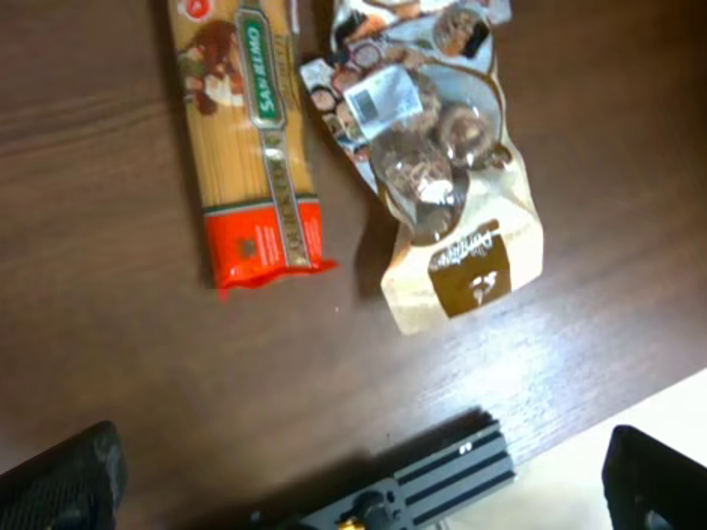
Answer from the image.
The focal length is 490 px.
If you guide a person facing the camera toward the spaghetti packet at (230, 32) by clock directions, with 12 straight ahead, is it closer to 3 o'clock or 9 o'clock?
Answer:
3 o'clock
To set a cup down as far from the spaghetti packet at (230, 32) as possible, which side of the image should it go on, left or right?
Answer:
right
